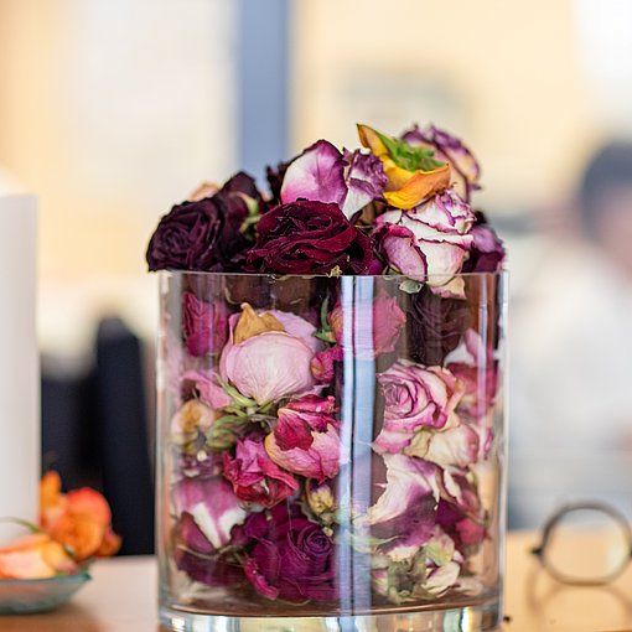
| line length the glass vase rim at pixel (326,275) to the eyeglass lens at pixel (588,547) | 41.2 centimetres. |
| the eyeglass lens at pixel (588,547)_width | 4.7 centimetres. |
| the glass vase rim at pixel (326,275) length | 17.4 centimetres. |
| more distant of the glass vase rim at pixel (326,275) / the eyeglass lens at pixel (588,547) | The eyeglass lens. |
